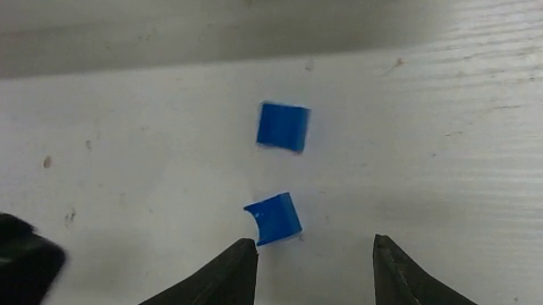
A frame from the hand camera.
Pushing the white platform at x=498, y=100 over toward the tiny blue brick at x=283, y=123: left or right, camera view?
left

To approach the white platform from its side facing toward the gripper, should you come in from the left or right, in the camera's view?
left

